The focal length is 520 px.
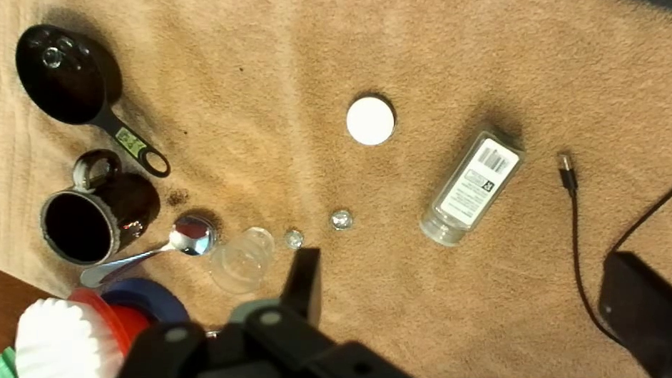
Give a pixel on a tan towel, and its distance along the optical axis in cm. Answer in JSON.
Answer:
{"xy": [237, 45], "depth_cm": 48.0}

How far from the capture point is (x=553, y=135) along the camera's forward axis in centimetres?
43.2

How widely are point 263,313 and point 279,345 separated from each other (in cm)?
1.2

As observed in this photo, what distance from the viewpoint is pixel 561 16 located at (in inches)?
15.92

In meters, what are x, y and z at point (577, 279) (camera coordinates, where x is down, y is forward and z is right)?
(0.082, 0.461, 0.219)

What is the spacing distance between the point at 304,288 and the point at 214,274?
45.5 centimetres

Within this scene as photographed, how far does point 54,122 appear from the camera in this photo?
0.559 metres

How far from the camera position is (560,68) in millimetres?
415

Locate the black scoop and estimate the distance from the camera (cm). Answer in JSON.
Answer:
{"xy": [60, 77], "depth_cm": 52.7}

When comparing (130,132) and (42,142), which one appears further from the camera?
(42,142)

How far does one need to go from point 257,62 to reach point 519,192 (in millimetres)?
261

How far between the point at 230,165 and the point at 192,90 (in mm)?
78

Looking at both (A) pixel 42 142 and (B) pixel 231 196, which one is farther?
(A) pixel 42 142

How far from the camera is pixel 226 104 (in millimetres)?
499

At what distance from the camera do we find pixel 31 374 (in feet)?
1.816

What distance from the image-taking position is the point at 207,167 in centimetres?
52.6

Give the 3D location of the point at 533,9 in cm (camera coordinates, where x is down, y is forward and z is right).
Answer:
(-14.0, 40.8, 15.4)

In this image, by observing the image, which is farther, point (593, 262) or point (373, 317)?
point (373, 317)

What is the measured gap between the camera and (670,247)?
1.422 feet

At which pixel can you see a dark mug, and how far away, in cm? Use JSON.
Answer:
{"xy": [133, 212], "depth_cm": 51.0}

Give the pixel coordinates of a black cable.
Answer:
(574, 237)

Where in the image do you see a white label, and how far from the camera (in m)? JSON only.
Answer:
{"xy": [478, 178], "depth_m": 0.418}

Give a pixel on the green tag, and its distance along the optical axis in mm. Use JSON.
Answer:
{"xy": [130, 142], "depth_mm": 499}
